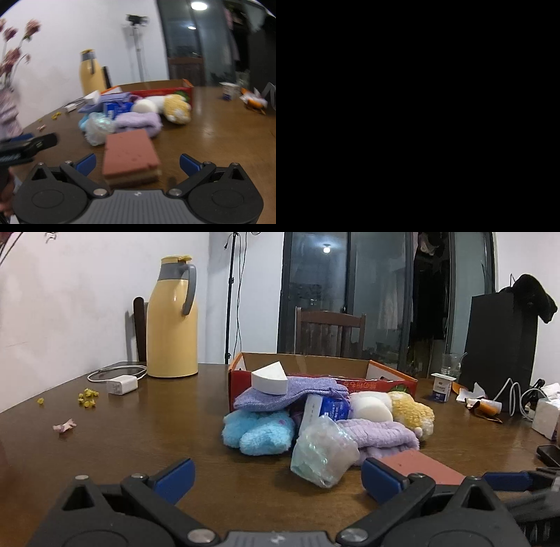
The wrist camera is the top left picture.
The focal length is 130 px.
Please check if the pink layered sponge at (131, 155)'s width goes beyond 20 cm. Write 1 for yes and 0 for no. 0
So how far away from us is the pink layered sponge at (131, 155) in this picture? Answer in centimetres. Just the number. 16.1
